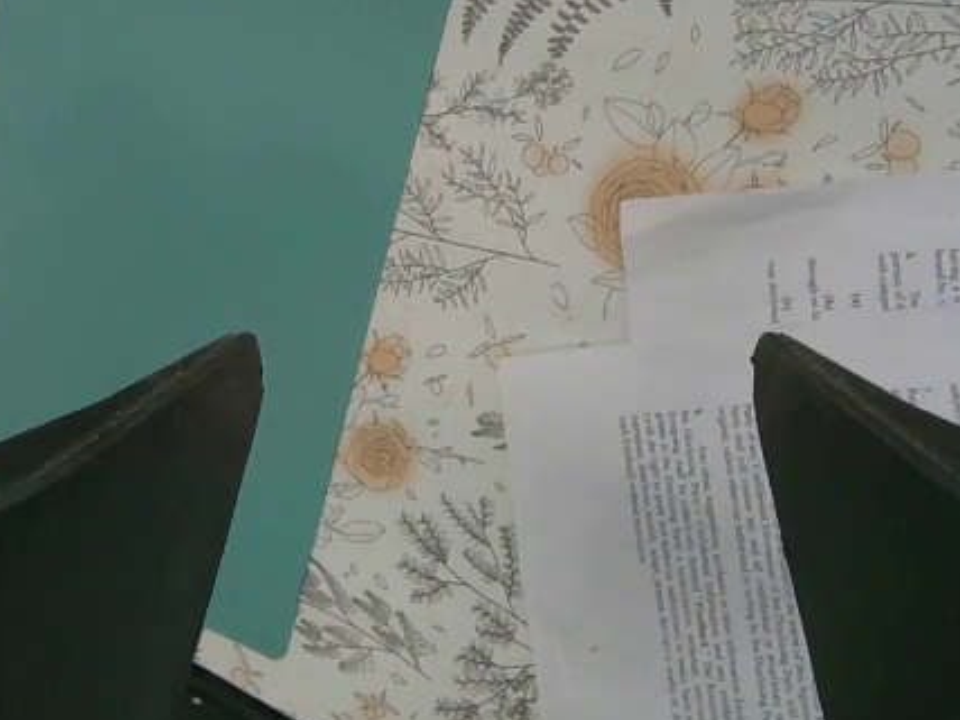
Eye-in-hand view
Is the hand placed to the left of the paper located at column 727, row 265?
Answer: yes
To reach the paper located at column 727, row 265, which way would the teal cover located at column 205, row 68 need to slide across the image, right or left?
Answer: right
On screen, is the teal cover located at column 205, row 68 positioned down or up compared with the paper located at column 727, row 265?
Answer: up
